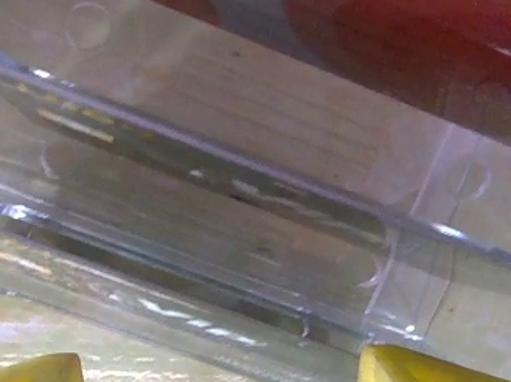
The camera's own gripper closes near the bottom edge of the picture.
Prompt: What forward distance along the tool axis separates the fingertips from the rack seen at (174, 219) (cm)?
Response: About 4.7 centimeters

